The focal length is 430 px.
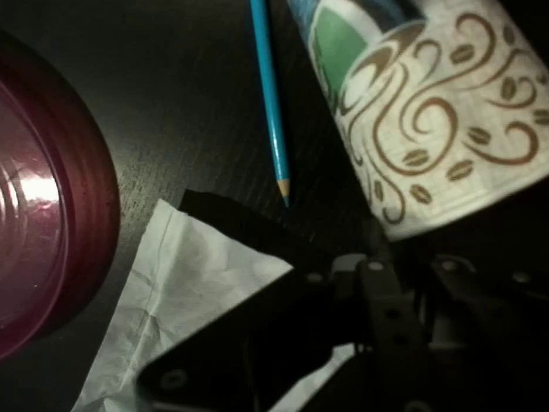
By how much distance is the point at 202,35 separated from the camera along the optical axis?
213mm

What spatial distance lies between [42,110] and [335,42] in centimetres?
15.4

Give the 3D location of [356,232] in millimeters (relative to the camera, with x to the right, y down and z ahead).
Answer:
(43, 14, 225)

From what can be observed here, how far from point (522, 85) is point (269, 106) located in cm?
11.8

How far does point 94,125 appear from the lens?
0.768ft

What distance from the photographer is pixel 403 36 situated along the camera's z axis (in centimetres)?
12.7

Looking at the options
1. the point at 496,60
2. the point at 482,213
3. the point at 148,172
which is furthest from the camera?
the point at 148,172

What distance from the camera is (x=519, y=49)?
0.398ft

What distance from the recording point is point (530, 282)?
113mm

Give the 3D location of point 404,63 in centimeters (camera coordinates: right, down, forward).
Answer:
(3.9, -4.3, 12.7)

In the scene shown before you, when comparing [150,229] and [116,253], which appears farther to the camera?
[116,253]

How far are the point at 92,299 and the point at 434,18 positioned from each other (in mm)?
229

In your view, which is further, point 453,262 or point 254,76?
point 254,76

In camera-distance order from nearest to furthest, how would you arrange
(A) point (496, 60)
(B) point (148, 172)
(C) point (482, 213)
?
(A) point (496, 60)
(C) point (482, 213)
(B) point (148, 172)

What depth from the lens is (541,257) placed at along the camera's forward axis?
0.702ft

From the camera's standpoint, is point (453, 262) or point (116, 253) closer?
point (453, 262)

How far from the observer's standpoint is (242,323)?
10.2 centimetres

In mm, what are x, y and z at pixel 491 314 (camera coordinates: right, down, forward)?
(49, 25, 95)

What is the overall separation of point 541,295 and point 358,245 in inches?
4.75

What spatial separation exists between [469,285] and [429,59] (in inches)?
2.59

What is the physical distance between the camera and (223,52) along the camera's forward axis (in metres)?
0.213

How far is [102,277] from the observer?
0.251 meters

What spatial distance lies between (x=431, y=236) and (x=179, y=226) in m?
0.128
